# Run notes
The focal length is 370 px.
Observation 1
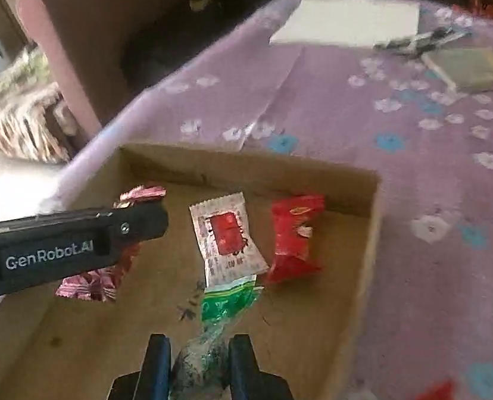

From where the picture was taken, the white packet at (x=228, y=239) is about 22.8 cm away.
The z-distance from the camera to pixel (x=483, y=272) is 19.2 cm.
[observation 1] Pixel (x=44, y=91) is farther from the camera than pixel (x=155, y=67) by 31.9 cm.
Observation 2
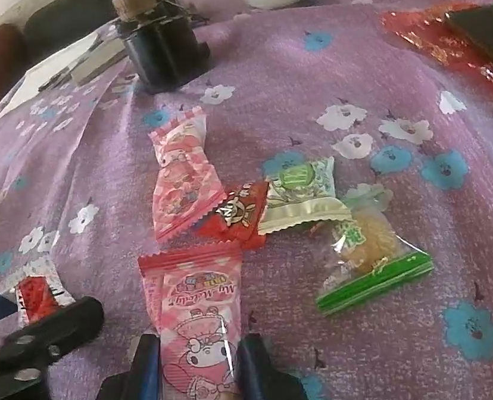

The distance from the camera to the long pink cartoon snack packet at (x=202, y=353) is 11.3 cm.
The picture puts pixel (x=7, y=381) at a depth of 8.2 cm.
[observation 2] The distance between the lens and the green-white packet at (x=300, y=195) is 13.9 cm.
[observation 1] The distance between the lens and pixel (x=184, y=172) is 28.0 cm.
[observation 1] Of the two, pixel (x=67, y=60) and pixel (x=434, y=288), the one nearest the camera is pixel (x=434, y=288).
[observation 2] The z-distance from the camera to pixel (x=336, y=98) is 20.8 cm.
